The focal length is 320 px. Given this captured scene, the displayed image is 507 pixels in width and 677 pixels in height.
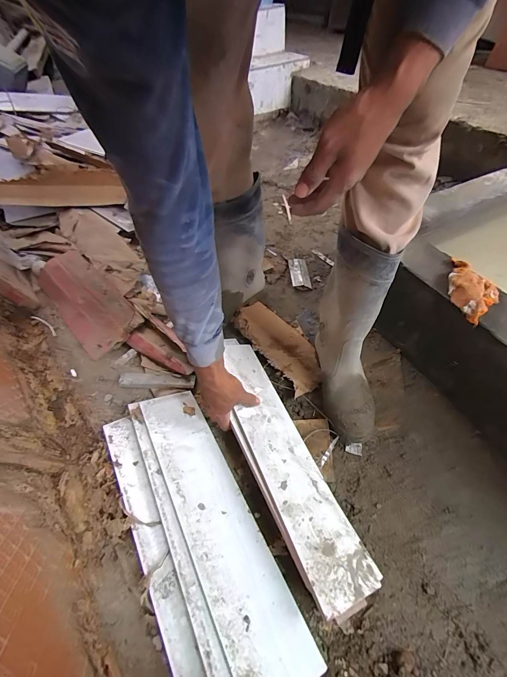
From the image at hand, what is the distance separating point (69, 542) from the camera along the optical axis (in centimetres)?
53.2

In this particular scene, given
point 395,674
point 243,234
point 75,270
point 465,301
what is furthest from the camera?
point 75,270

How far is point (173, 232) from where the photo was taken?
1.124 feet

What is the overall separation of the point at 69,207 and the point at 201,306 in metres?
1.086

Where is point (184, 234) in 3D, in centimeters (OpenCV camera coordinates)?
(-7.6, -11.4, 35.6)

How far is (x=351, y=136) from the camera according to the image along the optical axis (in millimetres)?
349

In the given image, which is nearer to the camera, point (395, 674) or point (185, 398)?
point (395, 674)

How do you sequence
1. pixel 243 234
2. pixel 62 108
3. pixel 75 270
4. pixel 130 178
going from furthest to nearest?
pixel 62 108 → pixel 75 270 → pixel 243 234 → pixel 130 178

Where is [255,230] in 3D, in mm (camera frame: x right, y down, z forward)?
(5, -239, 721)

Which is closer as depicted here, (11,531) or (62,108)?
(11,531)

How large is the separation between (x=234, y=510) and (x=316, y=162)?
1.766 ft

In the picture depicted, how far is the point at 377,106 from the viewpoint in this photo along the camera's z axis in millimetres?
334

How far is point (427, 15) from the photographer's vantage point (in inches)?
11.65

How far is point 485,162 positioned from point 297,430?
118.7cm

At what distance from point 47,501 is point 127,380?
0.903 feet

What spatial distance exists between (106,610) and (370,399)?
564 mm

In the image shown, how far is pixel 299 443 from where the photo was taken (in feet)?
2.018

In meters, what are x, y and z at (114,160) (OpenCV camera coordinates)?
(-0.123, -0.158, 0.287)

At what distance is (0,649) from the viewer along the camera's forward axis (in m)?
0.334

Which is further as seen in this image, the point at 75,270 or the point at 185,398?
the point at 75,270

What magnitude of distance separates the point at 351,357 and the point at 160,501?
43.4cm

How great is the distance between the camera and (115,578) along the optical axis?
1.669 feet

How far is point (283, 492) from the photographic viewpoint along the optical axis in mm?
529
